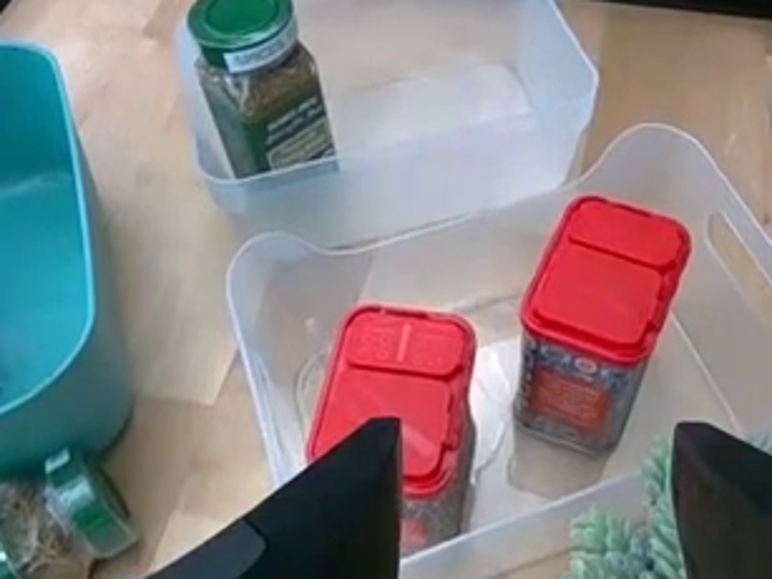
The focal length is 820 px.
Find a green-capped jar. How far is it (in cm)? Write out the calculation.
Pixel: (260, 69)
Edges: (206, 88), (313, 61)
Size in pixels = sqrt((313 - 206)^2 + (88 - 61)^2) = 110 px
Actual size ≈ 4.8 cm
Distance = focal length * actual size / size in pixels = 820 * 4.8 / 110 = 35.8 cm
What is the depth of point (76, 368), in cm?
28.7
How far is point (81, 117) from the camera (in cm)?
46.6
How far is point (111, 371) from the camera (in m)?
0.32
